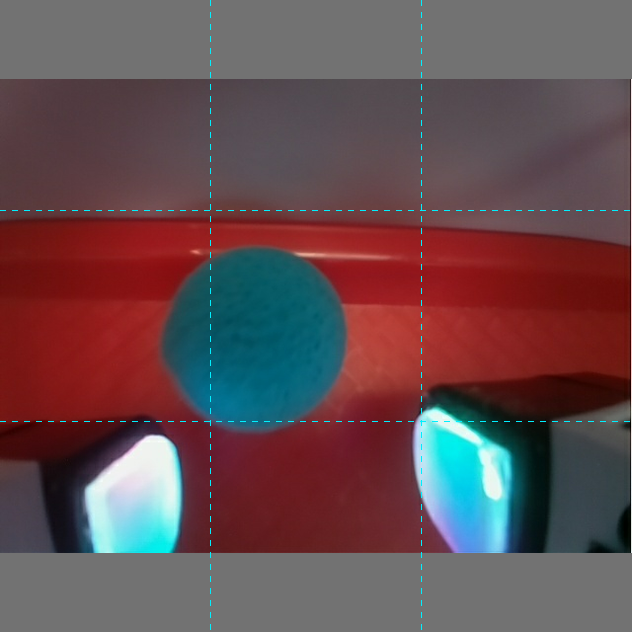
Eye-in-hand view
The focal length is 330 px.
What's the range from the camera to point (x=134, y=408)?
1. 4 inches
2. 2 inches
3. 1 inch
1

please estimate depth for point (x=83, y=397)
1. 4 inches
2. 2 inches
1

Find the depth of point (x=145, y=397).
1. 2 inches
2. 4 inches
2

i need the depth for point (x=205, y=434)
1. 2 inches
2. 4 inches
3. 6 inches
2

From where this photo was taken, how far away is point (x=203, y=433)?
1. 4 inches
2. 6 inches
1

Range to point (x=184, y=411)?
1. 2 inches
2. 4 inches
2

